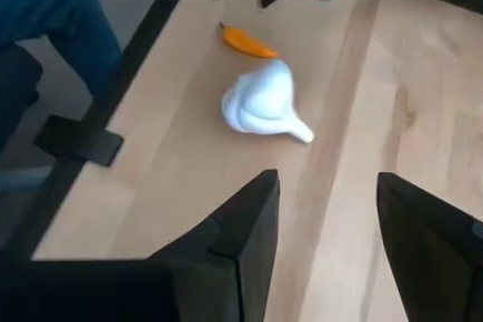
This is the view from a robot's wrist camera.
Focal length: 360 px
Lining the jaws up with the pepper near (235, 38) requires a translation of 6.4 centimeters left and 1.4 centimeters up.
The remaining forward travel before the fingers are even with the pepper near (235, 38) is 23.2 centimeters.
